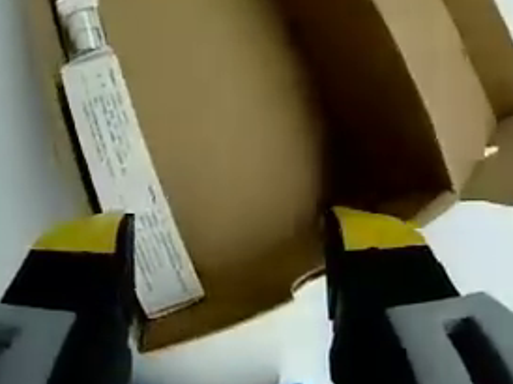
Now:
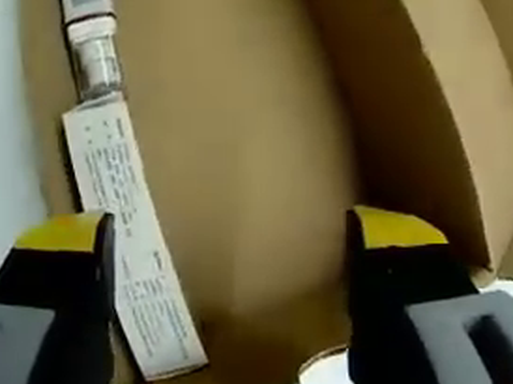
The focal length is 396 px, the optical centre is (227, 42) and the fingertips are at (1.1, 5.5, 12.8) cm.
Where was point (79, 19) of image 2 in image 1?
out of view
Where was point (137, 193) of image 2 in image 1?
[131, 134]
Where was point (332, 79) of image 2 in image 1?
[296, 42]
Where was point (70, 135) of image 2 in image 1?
[68, 87]
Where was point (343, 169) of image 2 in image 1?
[313, 118]
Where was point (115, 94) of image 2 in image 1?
[105, 49]
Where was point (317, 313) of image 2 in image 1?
[299, 245]
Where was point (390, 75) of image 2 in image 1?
[349, 34]
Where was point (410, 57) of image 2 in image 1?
[368, 23]
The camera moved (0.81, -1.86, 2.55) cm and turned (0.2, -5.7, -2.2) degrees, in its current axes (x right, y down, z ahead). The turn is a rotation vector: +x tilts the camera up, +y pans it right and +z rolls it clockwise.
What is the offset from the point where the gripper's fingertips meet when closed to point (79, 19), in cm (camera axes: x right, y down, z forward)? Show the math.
In image 1: out of view, so can't triangulate
Estimated depth ≈ 20.0 cm
Right of the camera ≈ -7.9 cm
Down from the camera ≈ -1.2 cm
Offset = (right, down, depth) − fingertips = (-7.9, -1.2, 20.0) − (1.1, 5.5, 12.8) = (-9.0, -6.7, 7.2) cm
Would closing now pinch that exact spot? no
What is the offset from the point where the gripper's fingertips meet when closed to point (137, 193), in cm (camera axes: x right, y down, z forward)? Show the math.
In image 1: (131, 134)
Lens distortion: too large to triangulate
Estimated depth ≈ 14.0 cm
Right of the camera ≈ -3.4 cm
Down from the camera ≈ 5.8 cm
Offset = (right, down, depth) − fingertips = (-3.4, 5.8, 14.0) − (1.1, 5.5, 12.8) = (-4.5, 0.3, 1.2) cm
Would closing now pinch that exact spot? maybe
